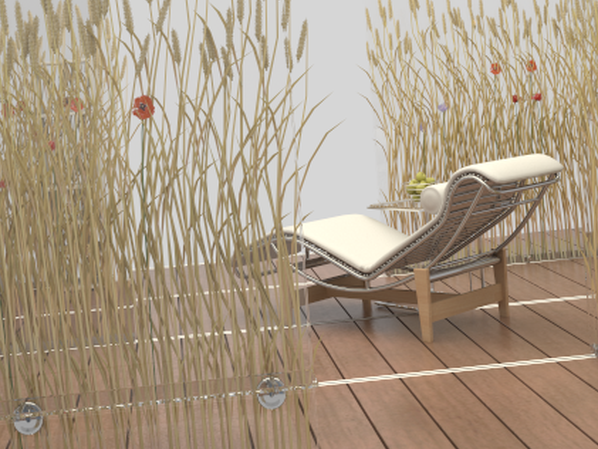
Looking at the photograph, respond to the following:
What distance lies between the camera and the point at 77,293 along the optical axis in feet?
12.4

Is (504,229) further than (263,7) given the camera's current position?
Yes

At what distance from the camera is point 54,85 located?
3.72m

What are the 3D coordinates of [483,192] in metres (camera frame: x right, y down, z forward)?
(0.86, -0.15, 5.87)

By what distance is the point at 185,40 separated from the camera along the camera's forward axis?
374cm

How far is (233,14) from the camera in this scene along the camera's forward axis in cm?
375

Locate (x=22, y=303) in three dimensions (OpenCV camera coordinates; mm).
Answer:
(-826, 233, 3779)

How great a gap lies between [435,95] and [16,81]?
4.29 m

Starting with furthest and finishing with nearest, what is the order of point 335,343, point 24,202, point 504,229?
point 504,229 → point 335,343 → point 24,202

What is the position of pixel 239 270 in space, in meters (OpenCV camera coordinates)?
(-0.18, 0.14, 3.84)

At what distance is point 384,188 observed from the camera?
7667 mm

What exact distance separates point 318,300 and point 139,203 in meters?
2.94

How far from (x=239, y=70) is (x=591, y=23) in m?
1.98

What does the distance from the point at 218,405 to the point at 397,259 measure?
2.20 m

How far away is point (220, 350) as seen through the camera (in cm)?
386

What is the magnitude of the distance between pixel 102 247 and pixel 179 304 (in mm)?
288

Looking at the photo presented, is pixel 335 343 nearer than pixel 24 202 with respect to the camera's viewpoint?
No

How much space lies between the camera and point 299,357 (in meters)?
3.89

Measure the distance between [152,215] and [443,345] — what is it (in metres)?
2.31

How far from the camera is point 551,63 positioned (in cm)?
770

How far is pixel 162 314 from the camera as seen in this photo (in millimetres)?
3827

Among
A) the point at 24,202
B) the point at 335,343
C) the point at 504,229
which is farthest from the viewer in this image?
the point at 504,229
